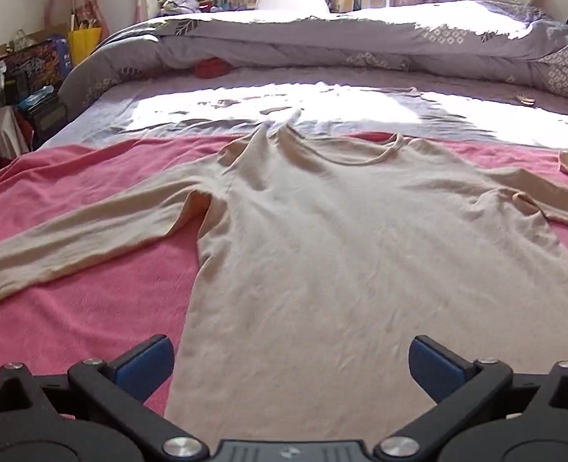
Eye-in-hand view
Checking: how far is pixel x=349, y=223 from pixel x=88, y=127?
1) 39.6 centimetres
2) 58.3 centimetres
2
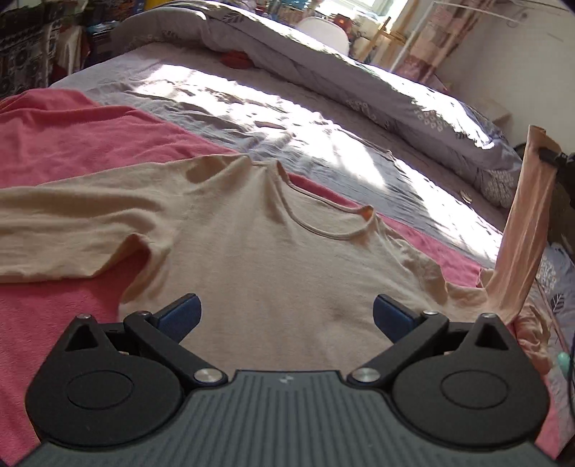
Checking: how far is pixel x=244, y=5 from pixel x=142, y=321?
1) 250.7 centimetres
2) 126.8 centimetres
1
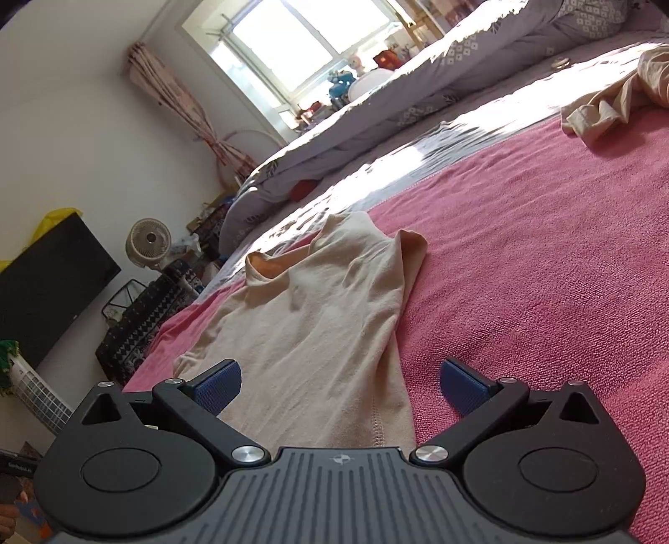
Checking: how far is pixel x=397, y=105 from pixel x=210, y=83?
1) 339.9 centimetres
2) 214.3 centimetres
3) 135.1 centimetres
2
